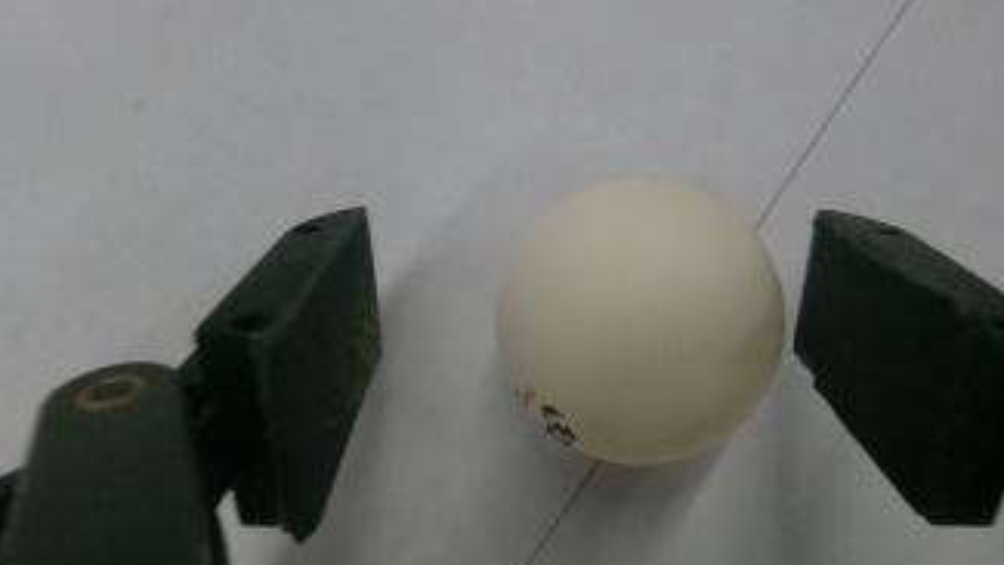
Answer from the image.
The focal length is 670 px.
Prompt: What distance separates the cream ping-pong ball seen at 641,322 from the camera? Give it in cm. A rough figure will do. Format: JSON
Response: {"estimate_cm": 8}

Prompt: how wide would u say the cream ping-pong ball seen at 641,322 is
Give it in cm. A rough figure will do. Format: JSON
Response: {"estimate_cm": 4}

